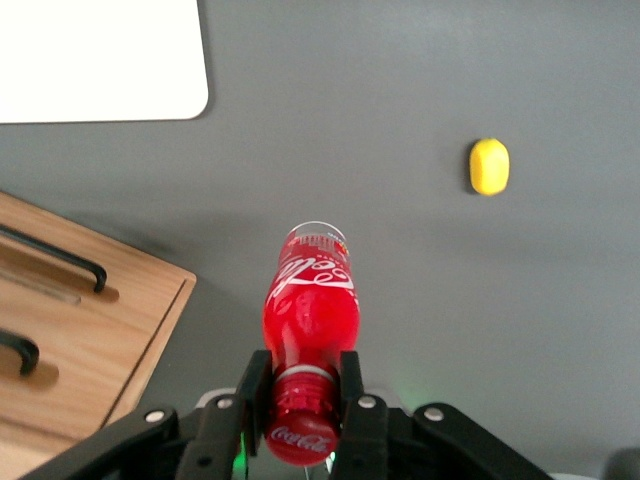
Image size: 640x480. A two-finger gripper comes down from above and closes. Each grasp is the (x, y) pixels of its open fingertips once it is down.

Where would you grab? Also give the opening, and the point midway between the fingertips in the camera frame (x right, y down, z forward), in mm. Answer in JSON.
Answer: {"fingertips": [[456, 171], [511, 159]], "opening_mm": 83, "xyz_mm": [233, -110, 560]}

